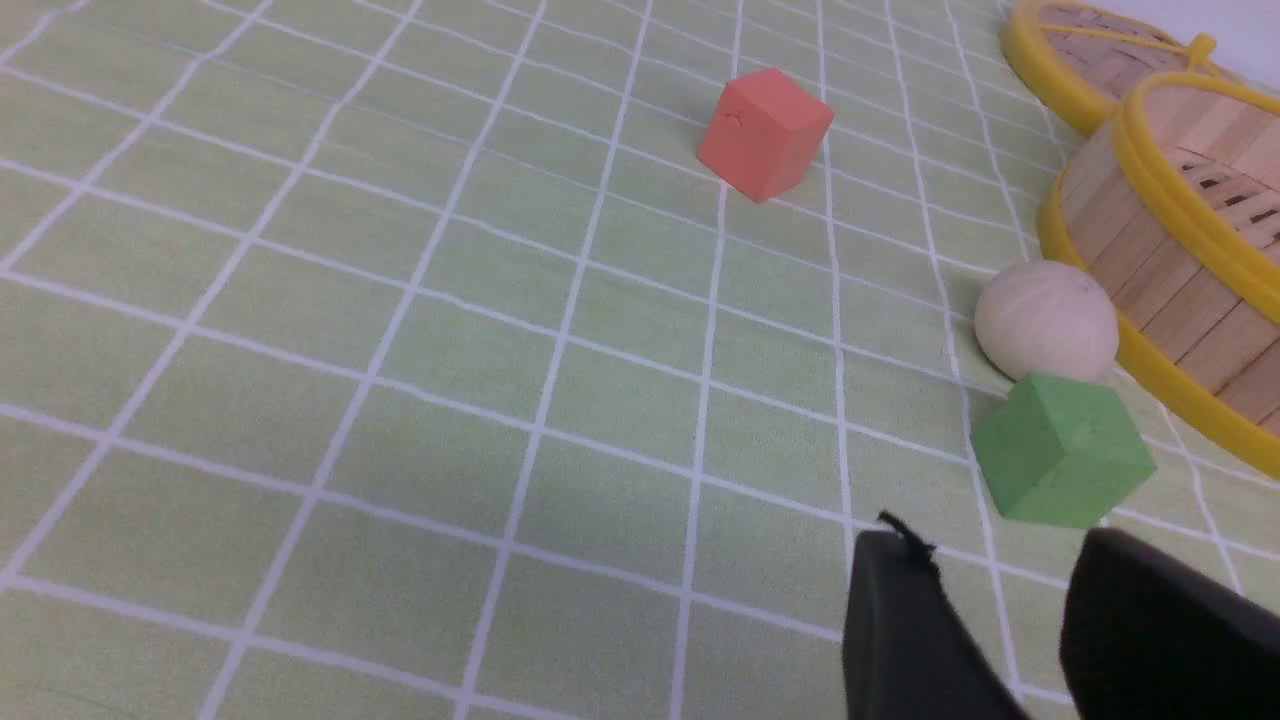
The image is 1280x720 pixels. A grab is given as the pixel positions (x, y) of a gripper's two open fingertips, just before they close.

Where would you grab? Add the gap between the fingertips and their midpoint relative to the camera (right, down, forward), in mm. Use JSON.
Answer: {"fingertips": [[708, 116], [808, 193]], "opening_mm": 56, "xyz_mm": [47, -90, 375]}

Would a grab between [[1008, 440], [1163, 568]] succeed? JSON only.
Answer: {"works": false, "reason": "finger_hits_object"}

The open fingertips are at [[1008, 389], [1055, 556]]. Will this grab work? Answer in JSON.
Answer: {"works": true}

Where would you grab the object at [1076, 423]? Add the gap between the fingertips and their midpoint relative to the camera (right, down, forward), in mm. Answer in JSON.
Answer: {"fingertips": [[965, 409], [1111, 541]], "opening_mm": 59, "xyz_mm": [128, 33, 296]}

